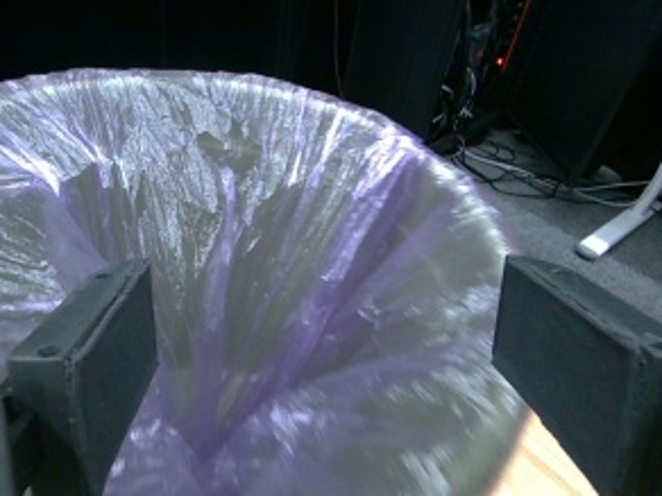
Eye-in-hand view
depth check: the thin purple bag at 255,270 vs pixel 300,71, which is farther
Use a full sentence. Of the thin purple bag at 255,270 and pixel 300,71, the one farther from the camera is pixel 300,71.
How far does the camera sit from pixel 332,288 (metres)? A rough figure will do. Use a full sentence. Pixel 332,288 sits 0.20 m from the camera.
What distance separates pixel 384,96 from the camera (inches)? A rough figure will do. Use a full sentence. The distance between the lens and pixel 384,96 is 62 in.
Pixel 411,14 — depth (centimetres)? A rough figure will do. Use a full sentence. From the lens, pixel 411,14 is about 143 cm away.
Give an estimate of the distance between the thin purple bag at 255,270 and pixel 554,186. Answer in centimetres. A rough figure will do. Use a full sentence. The distance separating the thin purple bag at 255,270 and pixel 554,186 is roughly 189 cm.
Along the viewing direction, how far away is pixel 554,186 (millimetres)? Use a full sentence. The estimated depth of pixel 554,186 from the camera is 1884 mm.
